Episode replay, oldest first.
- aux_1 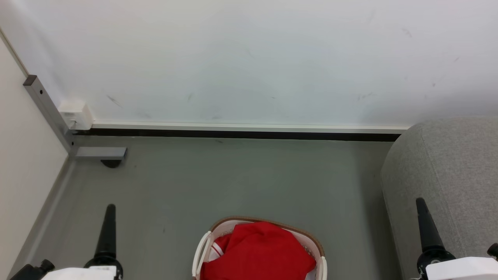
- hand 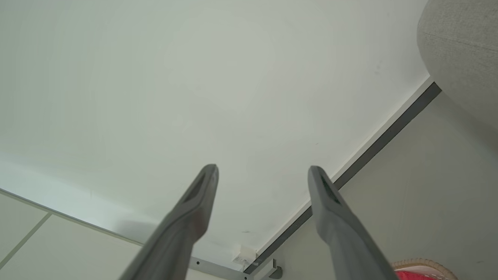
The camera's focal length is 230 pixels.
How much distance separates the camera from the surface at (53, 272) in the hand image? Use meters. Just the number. 0.63
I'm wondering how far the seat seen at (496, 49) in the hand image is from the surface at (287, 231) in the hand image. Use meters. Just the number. 0.92
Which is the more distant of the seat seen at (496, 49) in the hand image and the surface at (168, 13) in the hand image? surface at (168, 13) in the hand image
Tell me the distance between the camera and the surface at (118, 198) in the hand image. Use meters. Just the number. 0.96
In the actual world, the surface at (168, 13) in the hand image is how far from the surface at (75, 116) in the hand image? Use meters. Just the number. 0.46
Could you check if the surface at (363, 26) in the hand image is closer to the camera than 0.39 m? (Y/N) N
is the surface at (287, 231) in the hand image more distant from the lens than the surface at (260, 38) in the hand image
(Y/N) Y
